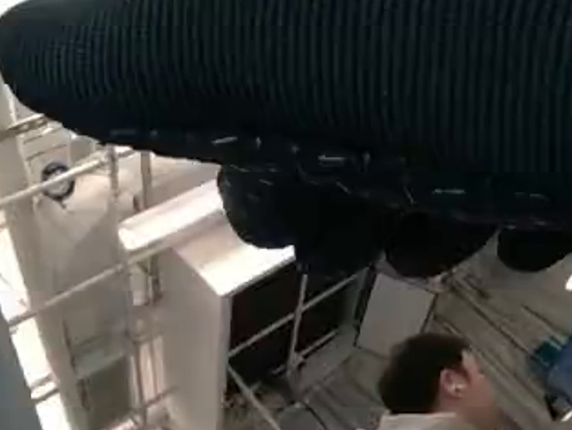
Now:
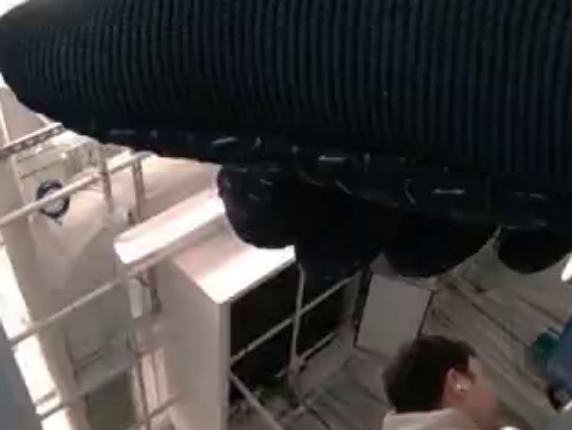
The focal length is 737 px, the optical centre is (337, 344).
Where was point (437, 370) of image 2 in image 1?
[431, 369]
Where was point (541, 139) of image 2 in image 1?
on the gripper
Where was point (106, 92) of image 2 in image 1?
on the gripper
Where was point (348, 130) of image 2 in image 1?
on the gripper
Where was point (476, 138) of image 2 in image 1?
on the gripper
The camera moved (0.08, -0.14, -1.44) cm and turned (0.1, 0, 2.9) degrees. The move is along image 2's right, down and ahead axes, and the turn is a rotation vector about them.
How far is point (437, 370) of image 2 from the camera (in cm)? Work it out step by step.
In image 1: (431, 369)
Lens distortion: small
Without the rotation = (431, 369) rotated by (-0.1, 0, -2.9) degrees = (432, 365)
Parallax in x = 432 - 437 = -5 px, too small to triangulate
Depth: about 115.7 cm
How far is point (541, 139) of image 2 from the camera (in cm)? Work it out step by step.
In image 1: it moves with the camera, so can't triangulate
Depth: about 6.7 cm
